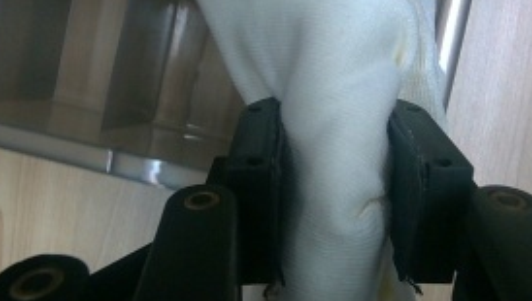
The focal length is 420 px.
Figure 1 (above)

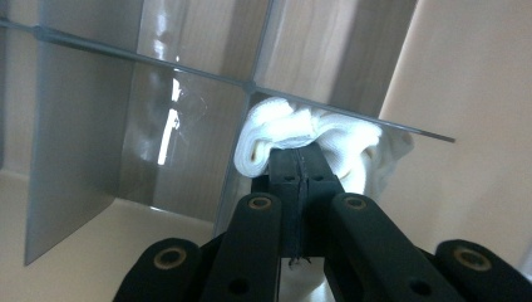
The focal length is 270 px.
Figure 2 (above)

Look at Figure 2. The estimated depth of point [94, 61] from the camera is ten centimetres.
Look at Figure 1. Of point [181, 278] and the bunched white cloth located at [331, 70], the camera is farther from the bunched white cloth located at [331, 70].
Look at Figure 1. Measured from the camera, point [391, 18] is nine centimetres away.
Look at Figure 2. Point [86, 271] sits nine centimetres from the camera.
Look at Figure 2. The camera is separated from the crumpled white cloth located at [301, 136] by ten centimetres.
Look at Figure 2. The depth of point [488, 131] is twelve centimetres.
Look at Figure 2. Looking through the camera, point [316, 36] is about twelve centimetres away.
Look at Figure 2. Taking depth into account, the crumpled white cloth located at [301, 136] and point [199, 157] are six centimetres apart.
